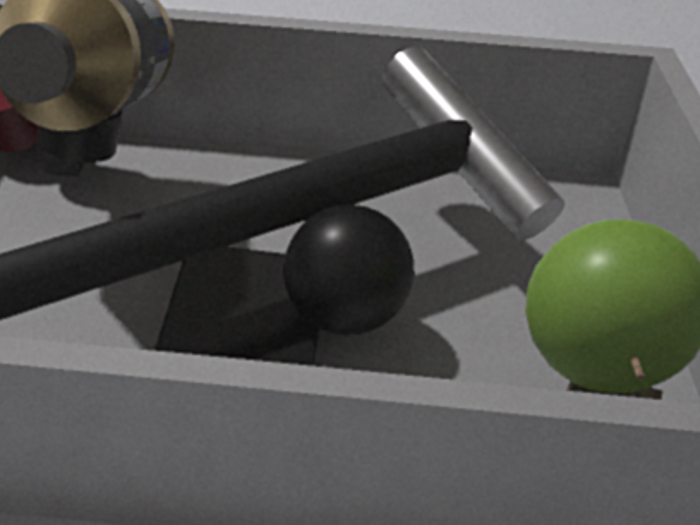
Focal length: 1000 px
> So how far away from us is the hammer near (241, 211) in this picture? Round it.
It's 0.42 meters away.
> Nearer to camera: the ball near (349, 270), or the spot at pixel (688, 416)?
Pretty sure it's the spot at pixel (688, 416).
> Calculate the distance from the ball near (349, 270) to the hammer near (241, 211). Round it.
0.05 meters or so.
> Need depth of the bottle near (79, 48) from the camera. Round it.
0.39 meters or so.
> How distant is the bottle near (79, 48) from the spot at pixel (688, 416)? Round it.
They're about 0.26 meters apart.
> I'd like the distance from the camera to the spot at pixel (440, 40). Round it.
That's 0.55 meters.
